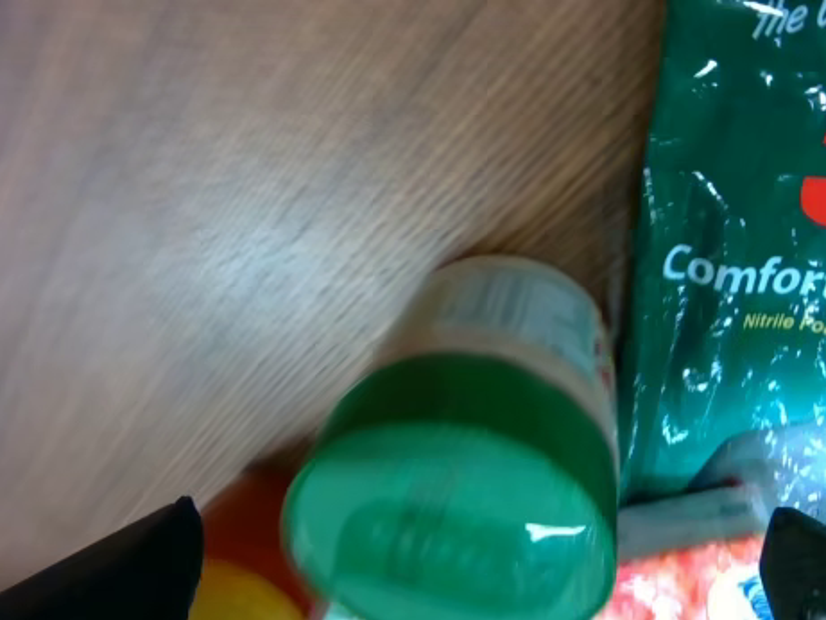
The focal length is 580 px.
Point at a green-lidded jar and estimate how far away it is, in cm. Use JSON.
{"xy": [448, 508], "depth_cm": 10.7}
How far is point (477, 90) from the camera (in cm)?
15.3
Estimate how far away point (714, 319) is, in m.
0.16
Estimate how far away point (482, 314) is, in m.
0.14
